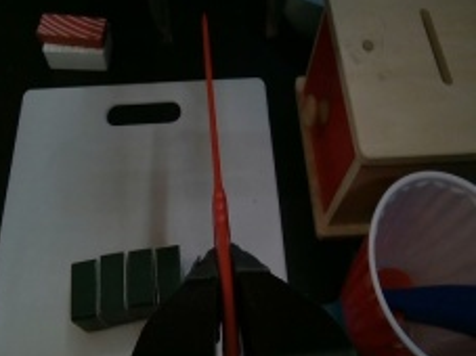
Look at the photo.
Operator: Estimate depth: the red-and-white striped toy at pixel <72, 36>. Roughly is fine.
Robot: It's 37 centimetres away.
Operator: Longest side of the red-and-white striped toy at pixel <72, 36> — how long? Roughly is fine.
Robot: It comes to about 8 centimetres.
